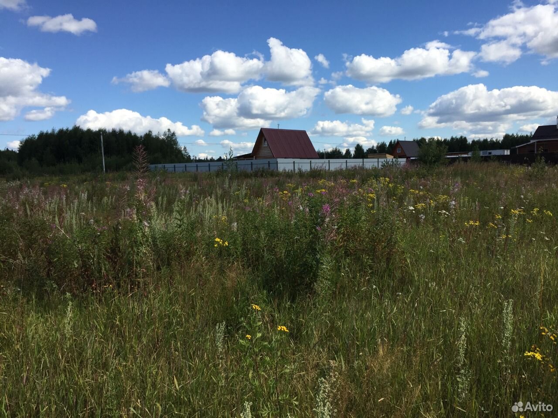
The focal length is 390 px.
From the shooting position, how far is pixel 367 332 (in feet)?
8.09

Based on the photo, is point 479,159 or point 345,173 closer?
point 345,173

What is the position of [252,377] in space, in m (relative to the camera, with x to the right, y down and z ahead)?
(-0.14, 0.88, 2.02)

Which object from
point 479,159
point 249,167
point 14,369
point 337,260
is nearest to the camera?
point 14,369

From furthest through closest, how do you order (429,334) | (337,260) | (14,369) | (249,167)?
(249,167), (337,260), (429,334), (14,369)

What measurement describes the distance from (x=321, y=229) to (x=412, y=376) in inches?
56.3

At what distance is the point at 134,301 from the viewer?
2.83m

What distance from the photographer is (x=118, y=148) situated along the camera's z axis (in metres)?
54.4

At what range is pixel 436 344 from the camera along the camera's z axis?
7.64 ft

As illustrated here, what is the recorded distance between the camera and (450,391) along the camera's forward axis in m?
1.93

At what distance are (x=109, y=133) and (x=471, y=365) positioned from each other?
193ft

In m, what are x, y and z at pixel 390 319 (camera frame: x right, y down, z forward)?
(0.76, 0.76, 2.64)

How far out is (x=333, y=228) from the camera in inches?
131

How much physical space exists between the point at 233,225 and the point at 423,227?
2598 mm

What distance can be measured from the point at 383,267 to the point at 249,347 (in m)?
1.75

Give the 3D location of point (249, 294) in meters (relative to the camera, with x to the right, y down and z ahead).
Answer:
(-0.23, 0.66, 2.96)

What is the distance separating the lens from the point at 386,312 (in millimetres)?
2744

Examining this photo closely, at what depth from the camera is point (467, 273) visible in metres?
3.49

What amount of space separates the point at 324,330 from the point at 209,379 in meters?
0.86

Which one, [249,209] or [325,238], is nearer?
[325,238]

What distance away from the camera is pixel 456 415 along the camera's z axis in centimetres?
183

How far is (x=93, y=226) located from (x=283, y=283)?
5.90ft

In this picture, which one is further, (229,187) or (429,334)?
(229,187)
